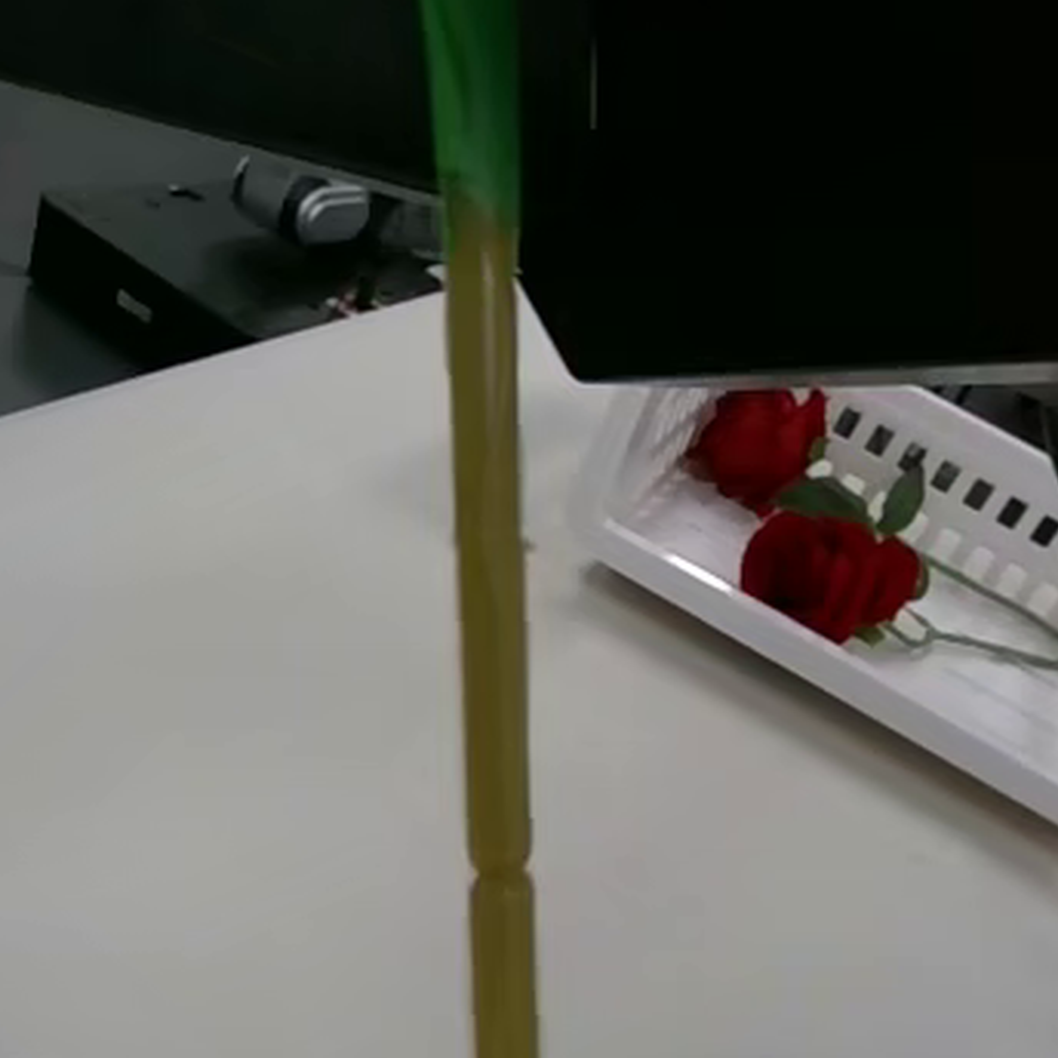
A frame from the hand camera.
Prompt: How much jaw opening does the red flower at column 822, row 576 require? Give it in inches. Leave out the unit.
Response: 2.4

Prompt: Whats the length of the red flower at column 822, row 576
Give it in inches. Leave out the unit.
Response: 3.5

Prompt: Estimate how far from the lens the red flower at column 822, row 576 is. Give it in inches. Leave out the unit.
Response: 25.1

